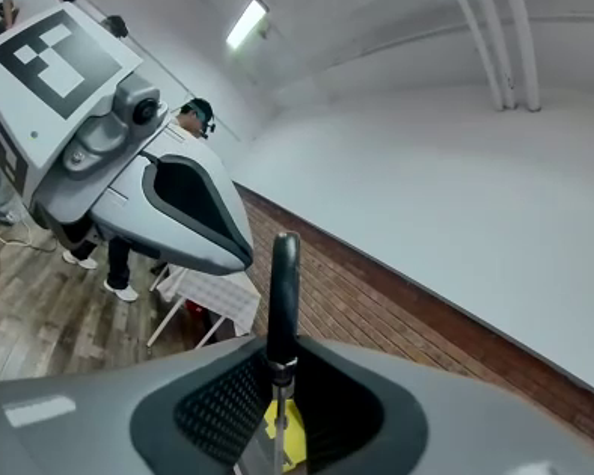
> Can you tell how far the spot at x=306, y=74 is from the camera? Answer in cm. Tell me briefly.
292 centimetres or so.
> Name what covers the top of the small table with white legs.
a light-coloured cloth
> how about the spot at x=430, y=347, is it farther than 42 centimetres from the camera
Write 1 for yes and 0 for no.
1
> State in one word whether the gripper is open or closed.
Open
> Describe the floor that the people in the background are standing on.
wood-plank flooring
> I'm wondering how far the spot at x=284, y=287 is from the spot at x=356, y=270. Answer in cm. Answer in a sentence.
My estimate is 150 centimetres.
